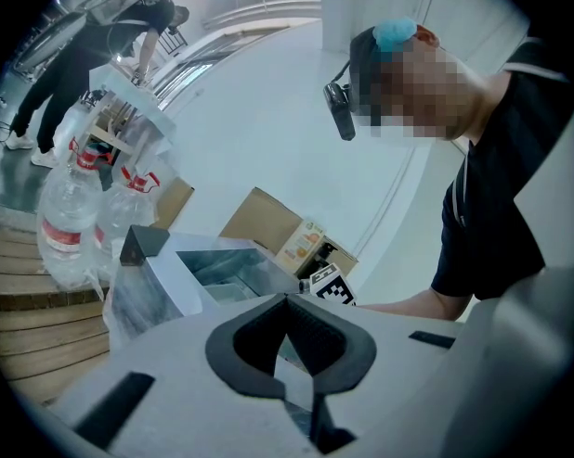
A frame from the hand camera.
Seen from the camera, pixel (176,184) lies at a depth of 736 mm.
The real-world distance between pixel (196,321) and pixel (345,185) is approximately 722 mm.
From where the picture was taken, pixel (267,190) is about 687 mm away.
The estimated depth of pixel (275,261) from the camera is 490 mm.
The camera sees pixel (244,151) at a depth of 738 mm.
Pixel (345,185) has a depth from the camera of 642 mm.
